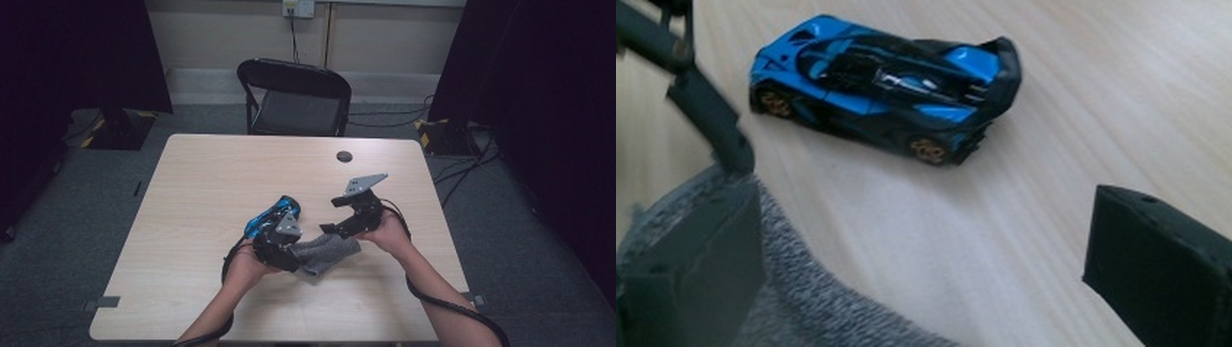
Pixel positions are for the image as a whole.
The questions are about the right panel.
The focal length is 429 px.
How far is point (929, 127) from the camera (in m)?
0.196
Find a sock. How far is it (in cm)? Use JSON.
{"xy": [806, 338], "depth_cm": 14.6}
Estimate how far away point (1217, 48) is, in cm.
24.8
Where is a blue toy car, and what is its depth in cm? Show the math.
Pixel: (888, 84)
Edge pixels: (876, 145), (891, 34)
Apparent span = sqrt((891 - 876)**2 + (145 - 34)**2) = 112 px
Physical span ~ 6.0 cm
Distance from the camera = focal length * physical span / apparent span = 429 * 6.0 / 112 = 23.0 cm
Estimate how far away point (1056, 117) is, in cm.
22.9
